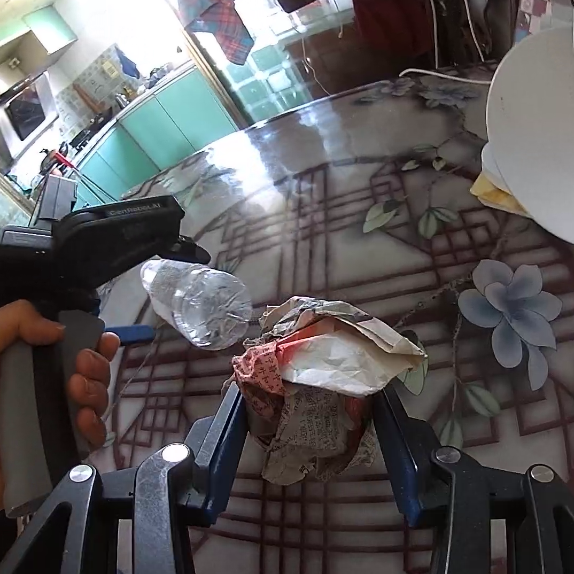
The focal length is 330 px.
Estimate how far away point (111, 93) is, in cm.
226.6
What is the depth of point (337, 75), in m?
0.813
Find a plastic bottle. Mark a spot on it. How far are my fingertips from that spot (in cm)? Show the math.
Where the fingertips would meet: pixel (310, 396), depth ≈ 12.9 cm
Plastic bottle: pixel (207, 304), depth ≈ 23.3 cm
Forward = object depth - fingertip depth = 23.3 - 12.9 = 10.4 cm
Right of the fingertips ≈ -7.5 cm
Down from the fingertips ≈ -3.7 cm
Straight-line distance = √(forward² + right² + down²) = √(10.4² + (-7.5)² + (-3.7)²) = 13.3 cm
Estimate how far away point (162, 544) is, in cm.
4.5
